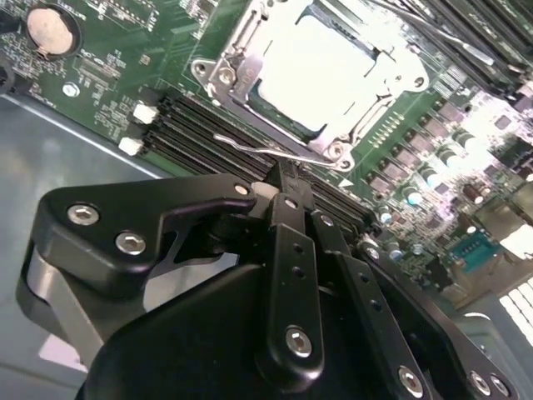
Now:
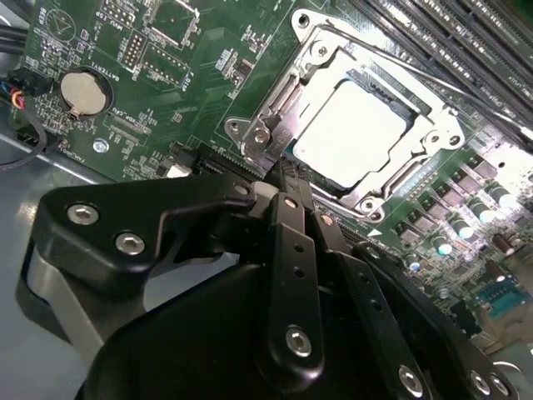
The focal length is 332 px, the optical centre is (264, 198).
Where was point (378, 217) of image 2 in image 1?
[348, 165]
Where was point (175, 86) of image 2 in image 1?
[141, 25]
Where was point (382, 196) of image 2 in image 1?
[350, 141]
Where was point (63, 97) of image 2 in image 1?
[30, 35]
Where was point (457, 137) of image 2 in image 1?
[421, 79]
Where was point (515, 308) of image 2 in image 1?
[486, 262]
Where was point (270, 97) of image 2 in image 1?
[233, 35]
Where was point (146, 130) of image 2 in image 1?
[116, 73]
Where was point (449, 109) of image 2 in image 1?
[411, 47]
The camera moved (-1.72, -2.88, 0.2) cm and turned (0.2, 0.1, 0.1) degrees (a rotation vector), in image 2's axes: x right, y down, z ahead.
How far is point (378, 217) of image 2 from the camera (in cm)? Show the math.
Match in image 1: (348, 165)
Lens distortion: small
With the camera's turn undone = (348, 165) rotated by (-0.2, -0.1, -0.1) degrees = (347, 166)
Parallax in y = 166 - 217 = -51 px
Pixels from centre = 166 - 198 = -32 px
Depth = (focal length × move down - pixels from centre × move ahead) / parallax = (332 × (-2.88) - (-32) × 0.2) / (-51) = (-956.16 - (-6.4)) / (-51) = -949.76 / (-51) = 18.6 cm
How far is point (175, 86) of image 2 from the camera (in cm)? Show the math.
Match in image 1: (141, 25)
Lens distortion: small
With the camera's turn undone = (141, 25) rotated by (-0.2, -0.1, -0.1) degrees = (140, 27)
Parallax in y = 27 - 86 = -59 px
Pixels from centre = 27 - 198 = -171 px
Depth = (focal length × move down - pixels from centre × move ahead) / parallax = (332 × (-2.88) - (-171) × 0.2) / (-59) = (-956.16 - (-34.2)) / (-59) = -921.96 / (-59) = 15.6 cm
